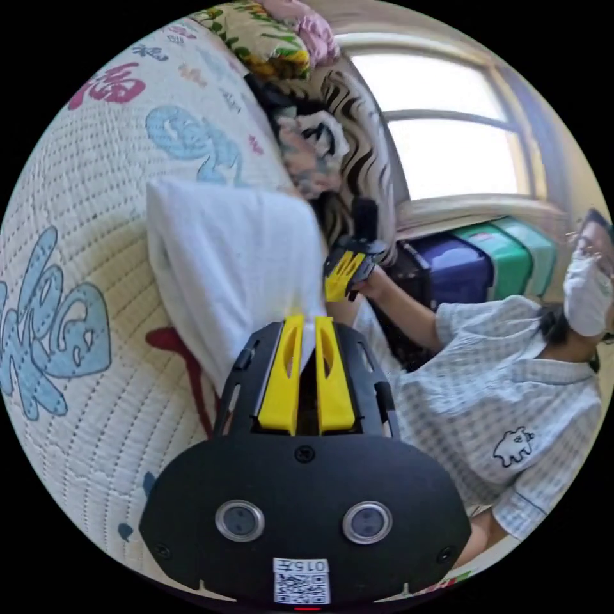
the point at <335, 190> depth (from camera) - 49.2 centimeters
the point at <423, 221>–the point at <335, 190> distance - 65.0 centimeters
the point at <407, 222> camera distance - 85.2 centimeters
